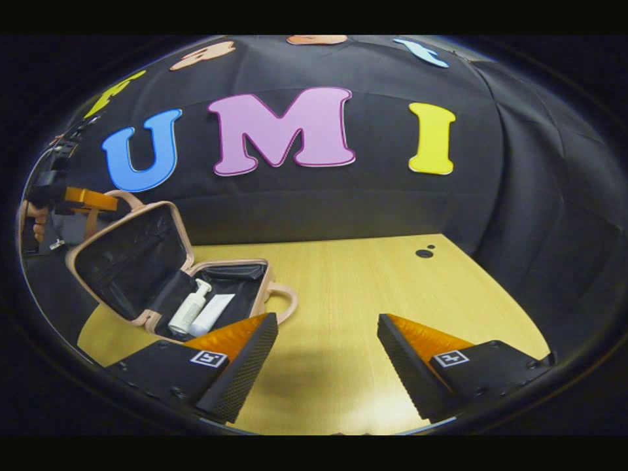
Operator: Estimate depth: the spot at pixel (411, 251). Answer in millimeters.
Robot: ~562 mm
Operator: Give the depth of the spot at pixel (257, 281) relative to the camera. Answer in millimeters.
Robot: ~456 mm
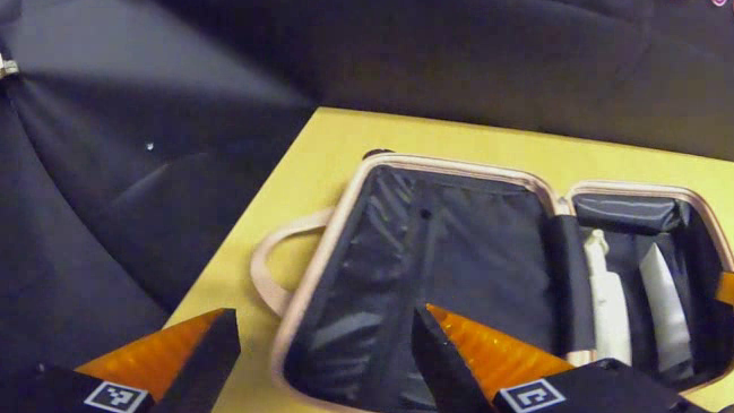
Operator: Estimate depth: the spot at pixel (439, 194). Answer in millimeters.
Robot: ~406 mm
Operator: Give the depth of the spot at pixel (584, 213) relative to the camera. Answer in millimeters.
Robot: ~387 mm
